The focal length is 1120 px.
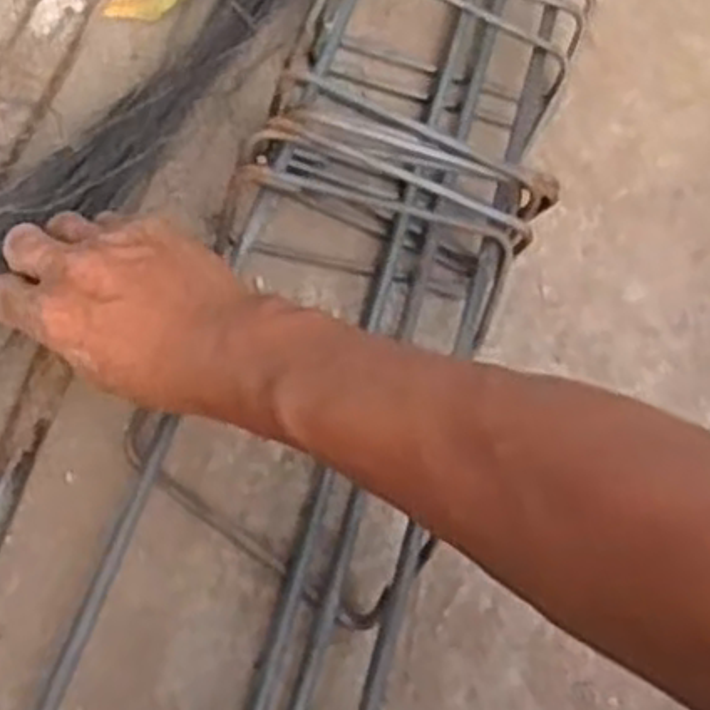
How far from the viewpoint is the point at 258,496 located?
0.57 m

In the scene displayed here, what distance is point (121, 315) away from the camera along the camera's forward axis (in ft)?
1.49

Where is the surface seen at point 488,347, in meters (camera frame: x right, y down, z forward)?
(0.070, -0.005, 0.638)

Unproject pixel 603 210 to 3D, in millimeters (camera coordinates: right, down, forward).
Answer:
(144, -88, 698)

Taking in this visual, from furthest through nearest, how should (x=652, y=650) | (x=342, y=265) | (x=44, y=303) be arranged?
(x=342, y=265) > (x=44, y=303) > (x=652, y=650)

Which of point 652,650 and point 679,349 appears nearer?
point 652,650

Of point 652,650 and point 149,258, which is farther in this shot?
point 149,258

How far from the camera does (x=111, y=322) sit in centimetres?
45.2

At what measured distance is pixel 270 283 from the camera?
0.62 m

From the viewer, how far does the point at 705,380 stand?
664mm

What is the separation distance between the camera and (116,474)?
1.808 feet

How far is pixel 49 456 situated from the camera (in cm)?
55.3

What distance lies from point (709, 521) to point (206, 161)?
38.2 cm

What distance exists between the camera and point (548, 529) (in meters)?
0.37

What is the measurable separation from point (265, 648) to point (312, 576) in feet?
0.13

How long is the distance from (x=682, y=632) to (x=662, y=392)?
0.33 metres

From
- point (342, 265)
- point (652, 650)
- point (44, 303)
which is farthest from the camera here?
point (342, 265)

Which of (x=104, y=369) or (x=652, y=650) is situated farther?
(x=104, y=369)

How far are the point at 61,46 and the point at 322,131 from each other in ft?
0.57

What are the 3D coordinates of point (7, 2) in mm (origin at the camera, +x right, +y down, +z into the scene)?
(-212, -217, 648)

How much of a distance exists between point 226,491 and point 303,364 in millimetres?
162

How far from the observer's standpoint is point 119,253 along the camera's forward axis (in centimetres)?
46.2

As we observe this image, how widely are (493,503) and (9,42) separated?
0.41 meters
